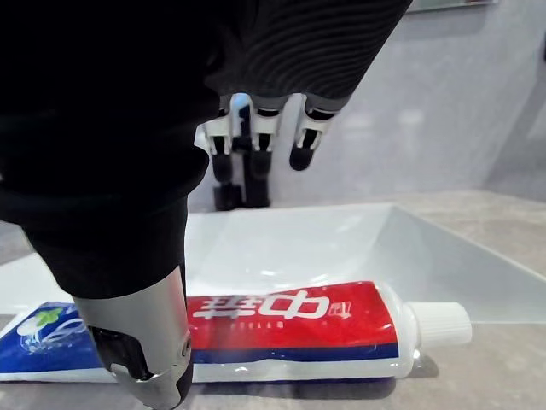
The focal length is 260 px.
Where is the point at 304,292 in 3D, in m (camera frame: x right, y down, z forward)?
(0.020, 0.042, 0.136)

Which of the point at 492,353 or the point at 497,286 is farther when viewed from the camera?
the point at 497,286

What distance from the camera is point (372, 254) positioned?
15.04 inches

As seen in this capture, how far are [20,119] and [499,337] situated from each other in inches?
6.44

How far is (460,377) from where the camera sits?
9.2 centimetres

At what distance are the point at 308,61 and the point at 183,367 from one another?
0.295ft

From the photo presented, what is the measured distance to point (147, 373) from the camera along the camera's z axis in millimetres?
68

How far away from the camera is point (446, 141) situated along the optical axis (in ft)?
1.529

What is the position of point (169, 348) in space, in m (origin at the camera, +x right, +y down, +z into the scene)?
(-0.026, 0.037, 0.069)

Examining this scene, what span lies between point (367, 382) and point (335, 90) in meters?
0.109

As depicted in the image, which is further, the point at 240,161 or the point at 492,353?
the point at 240,161

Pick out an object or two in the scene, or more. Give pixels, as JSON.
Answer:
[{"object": "toothpaste tube", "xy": [290, 330]}]

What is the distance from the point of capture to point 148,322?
2.50 inches

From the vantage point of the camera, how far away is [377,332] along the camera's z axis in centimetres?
10.9

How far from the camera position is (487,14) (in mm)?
416

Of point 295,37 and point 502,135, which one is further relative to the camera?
point 502,135

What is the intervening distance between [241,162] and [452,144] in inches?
15.07

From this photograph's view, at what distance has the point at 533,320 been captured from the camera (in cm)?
11.3
